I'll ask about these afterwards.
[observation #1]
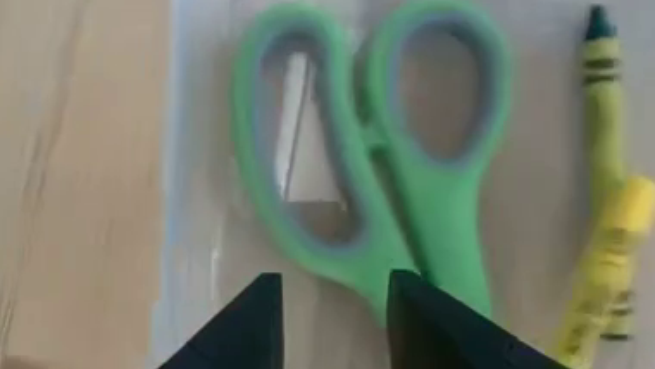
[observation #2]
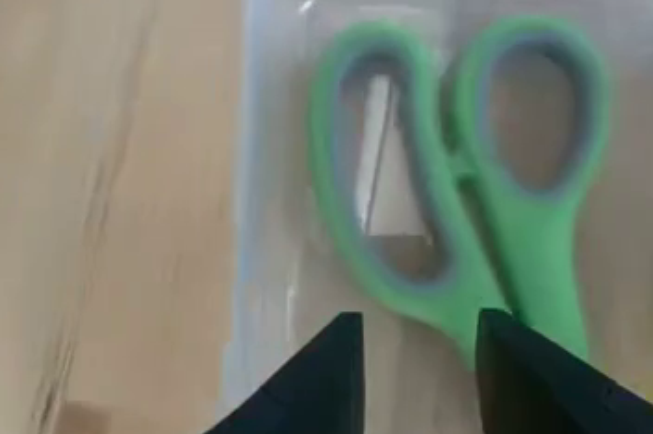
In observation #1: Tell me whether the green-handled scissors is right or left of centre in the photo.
right
